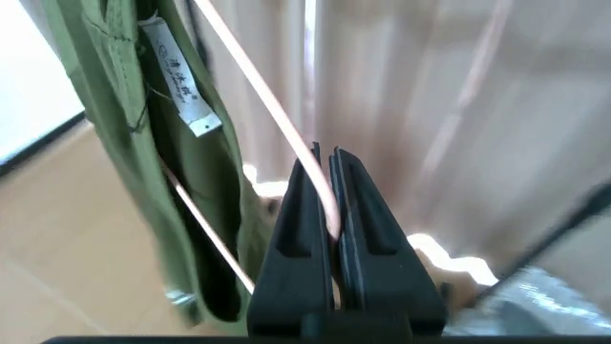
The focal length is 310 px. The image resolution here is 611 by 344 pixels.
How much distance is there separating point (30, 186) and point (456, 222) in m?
1.791

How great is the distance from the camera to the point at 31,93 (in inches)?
55.38

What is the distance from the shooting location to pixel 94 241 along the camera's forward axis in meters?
1.229

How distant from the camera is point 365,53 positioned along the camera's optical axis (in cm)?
72.1

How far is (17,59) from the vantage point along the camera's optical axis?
1.233 meters

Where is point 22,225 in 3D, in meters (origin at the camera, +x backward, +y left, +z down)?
(-1.279, 1.156, 0.227)

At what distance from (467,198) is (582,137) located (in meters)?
0.341

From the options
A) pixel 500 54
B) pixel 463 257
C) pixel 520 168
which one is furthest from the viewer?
pixel 463 257

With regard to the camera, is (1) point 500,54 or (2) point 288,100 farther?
(2) point 288,100

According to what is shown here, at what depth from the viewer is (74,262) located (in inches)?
46.58

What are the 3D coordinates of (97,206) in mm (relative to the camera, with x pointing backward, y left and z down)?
(-1315, 867, 152)

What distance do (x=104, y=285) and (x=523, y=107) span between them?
1406 millimetres

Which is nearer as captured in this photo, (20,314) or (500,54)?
(500,54)

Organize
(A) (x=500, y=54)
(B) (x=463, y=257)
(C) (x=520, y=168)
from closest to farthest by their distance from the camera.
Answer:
(A) (x=500, y=54) → (C) (x=520, y=168) → (B) (x=463, y=257)

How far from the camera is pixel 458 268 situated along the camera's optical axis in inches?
43.11

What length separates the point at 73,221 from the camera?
128.1cm

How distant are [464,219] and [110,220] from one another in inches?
53.70

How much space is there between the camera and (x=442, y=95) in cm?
73.6

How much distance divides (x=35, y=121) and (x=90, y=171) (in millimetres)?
437

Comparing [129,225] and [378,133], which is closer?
[378,133]

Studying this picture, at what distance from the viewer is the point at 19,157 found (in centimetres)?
148.7

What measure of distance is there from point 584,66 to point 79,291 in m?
1.579

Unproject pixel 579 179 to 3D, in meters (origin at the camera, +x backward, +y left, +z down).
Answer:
(-0.791, -0.708, 0.021)
